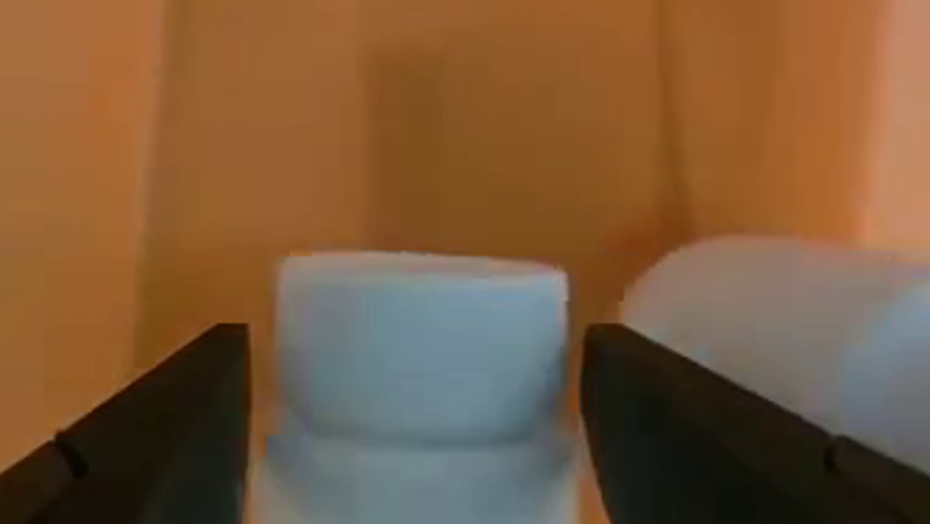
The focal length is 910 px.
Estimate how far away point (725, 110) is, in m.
0.138
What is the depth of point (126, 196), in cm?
13.8
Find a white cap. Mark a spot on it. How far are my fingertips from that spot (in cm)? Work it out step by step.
Where the fingertips would meet: pixel (434, 377), depth: about 10.9 cm
White cap: pixel (421, 335), depth: about 10.0 cm
Forward = object depth - fingertip depth = 10.0 - 10.9 = -0.9 cm
Right of the fingertips: about -0.2 cm
Down from the fingertips: about -0.6 cm
Straight-line distance = sqrt(forward^2 + right^2 + down^2) = sqrt((-0.9)^2 + (-0.2)^2 + (-0.6)^2) = 1.1 cm
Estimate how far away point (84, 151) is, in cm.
13.7
